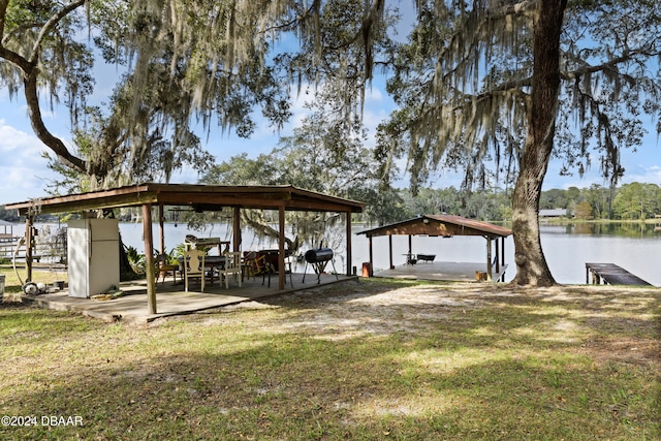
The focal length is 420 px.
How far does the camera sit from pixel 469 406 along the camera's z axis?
3113mm

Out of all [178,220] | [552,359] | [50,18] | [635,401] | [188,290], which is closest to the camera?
[635,401]

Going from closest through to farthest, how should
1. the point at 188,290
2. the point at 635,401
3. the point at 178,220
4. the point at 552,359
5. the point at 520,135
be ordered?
the point at 635,401 → the point at 552,359 → the point at 188,290 → the point at 520,135 → the point at 178,220

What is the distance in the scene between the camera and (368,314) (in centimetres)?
670

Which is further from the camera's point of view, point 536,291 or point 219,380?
point 536,291

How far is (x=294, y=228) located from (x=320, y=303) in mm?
14280

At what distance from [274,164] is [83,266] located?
15389 millimetres

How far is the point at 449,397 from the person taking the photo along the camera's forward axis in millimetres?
3287

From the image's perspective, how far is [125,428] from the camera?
2.83m

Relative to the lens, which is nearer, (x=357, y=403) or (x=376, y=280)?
(x=357, y=403)

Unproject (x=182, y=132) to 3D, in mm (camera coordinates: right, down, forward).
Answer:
(-4009, -2375, 11281)

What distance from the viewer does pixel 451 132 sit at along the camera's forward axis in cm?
993

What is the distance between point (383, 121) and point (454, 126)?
3342 mm

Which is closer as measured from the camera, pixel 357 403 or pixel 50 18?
pixel 357 403

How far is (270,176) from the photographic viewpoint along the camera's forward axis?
2225 cm

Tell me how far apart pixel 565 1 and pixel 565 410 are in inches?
334

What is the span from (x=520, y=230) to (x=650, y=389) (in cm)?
634

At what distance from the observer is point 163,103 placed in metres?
10.9

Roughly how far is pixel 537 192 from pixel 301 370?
295 inches

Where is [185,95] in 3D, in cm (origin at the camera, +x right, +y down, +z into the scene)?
(-375, -323, 1079)

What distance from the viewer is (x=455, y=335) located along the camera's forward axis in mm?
5258

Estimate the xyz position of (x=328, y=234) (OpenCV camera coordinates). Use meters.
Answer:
(-0.08, 0.79, 22.69)

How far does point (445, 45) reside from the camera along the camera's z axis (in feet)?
33.7
